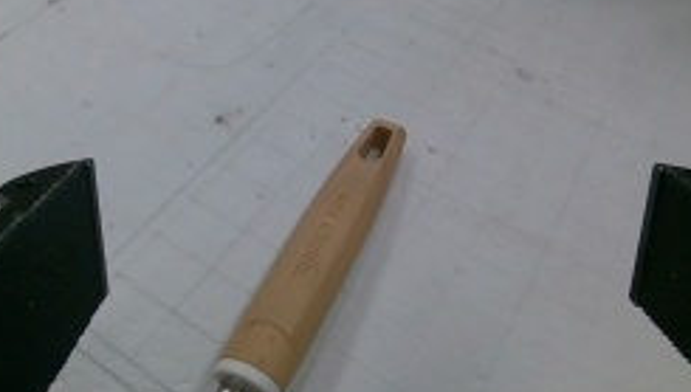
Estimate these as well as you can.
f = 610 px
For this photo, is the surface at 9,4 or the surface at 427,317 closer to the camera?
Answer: the surface at 427,317
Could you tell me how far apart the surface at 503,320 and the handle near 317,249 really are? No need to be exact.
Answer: about 0.07 meters
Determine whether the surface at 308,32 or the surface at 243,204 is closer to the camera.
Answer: the surface at 243,204
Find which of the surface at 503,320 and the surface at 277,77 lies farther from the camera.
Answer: the surface at 277,77
